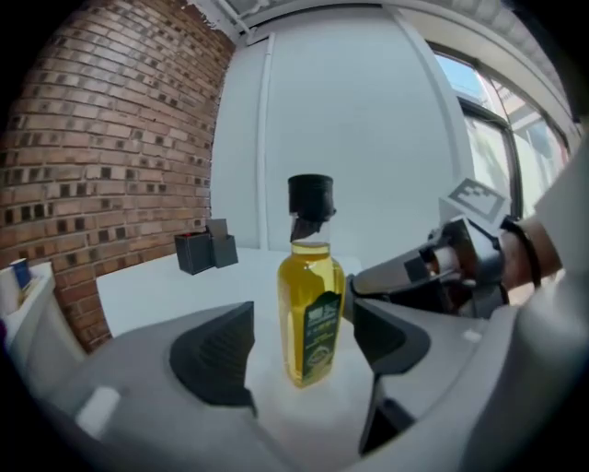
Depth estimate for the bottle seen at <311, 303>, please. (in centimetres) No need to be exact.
Approx. 8 cm.
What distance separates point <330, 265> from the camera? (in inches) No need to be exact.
Approx. 4 in.
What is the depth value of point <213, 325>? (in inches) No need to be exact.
Approx. 2 in.
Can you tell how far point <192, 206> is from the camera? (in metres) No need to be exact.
Approx. 0.63 m.
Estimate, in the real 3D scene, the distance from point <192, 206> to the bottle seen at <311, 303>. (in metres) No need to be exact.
Approx. 0.82 m.
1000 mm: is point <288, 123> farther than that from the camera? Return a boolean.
False
